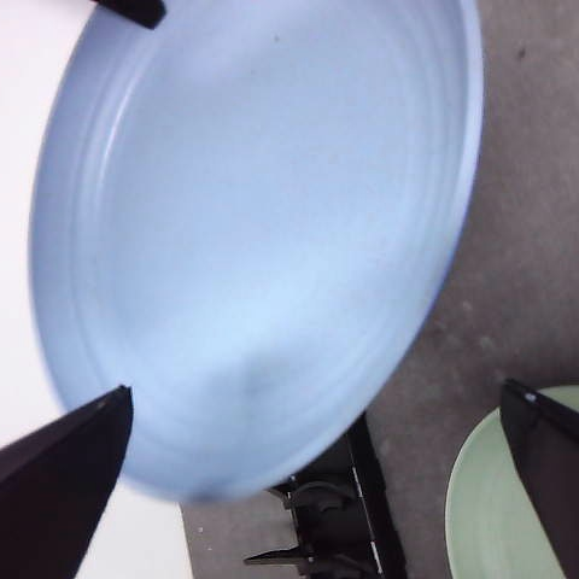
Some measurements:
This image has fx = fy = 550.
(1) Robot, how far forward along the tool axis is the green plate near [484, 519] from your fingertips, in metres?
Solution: About 0.159m, forward only.
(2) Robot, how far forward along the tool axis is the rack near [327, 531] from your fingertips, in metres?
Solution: About 0.248m, forward only.
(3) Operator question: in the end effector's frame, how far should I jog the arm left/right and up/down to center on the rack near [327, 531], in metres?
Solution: Move the gripper 0.008m to the right and 0.280m down.
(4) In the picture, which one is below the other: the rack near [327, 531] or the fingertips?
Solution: In the picture, the rack near [327, 531] is below the fingertips.
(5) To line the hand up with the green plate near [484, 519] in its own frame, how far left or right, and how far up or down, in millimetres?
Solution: You'd move 104mm to the right and 184mm down.
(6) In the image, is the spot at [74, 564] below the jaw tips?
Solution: Yes.
